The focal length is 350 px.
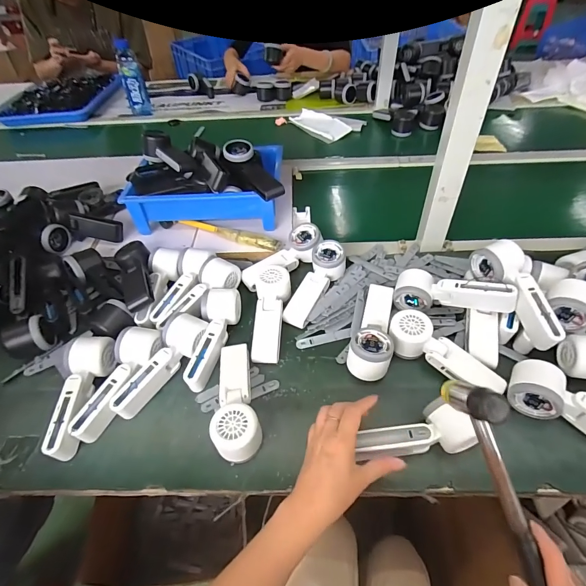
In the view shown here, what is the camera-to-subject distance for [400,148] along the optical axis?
1.067 meters

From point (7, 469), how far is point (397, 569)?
1.957 feet

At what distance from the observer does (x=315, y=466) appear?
0.374 metres

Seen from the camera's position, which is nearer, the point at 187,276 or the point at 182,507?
the point at 187,276

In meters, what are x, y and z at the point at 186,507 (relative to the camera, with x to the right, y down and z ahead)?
(-0.316, 0.637, 1.048)

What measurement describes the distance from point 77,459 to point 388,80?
1.215 metres

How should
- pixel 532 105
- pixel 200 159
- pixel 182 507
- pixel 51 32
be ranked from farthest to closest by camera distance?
pixel 51 32, pixel 532 105, pixel 182 507, pixel 200 159

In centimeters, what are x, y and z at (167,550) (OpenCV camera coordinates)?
(-32.0, 65.6, 89.9)

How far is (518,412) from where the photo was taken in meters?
0.460

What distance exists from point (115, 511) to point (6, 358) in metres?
0.477

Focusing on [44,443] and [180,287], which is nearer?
[44,443]

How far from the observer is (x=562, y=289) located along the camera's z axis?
1.658ft

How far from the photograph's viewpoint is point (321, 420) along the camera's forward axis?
414mm

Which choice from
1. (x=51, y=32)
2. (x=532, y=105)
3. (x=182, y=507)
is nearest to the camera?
(x=182, y=507)

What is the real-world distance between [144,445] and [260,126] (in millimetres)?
1004

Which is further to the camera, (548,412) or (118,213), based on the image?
(118,213)

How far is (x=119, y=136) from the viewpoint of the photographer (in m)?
1.228

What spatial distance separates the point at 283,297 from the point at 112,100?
1235 mm

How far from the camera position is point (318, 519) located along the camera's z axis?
344 mm

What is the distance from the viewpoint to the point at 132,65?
45.50 inches

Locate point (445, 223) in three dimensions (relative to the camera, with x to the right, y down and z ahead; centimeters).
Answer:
(26.8, -12.2, 61.8)

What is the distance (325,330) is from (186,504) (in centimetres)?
83.6

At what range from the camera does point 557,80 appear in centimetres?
118.2
